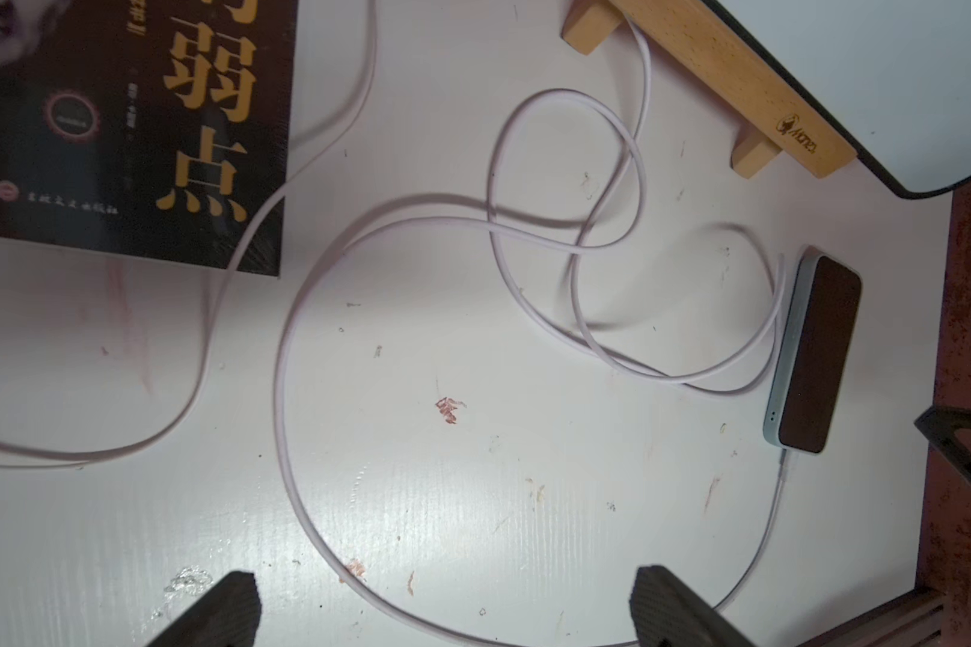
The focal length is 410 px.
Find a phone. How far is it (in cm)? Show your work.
Pixel: (816, 356)
Opposite edges: (792, 448), (833, 259)
Size in the image = √((833 − 792)² + (448 − 259)²) = 193 px
Real size ≈ 14.8 cm
Depth = focal length × real size ÷ size in the image = 410 × 14.8 ÷ 193 = 31.4 cm
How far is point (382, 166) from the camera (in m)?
0.199
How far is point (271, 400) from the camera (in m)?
0.188
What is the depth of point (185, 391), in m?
0.175
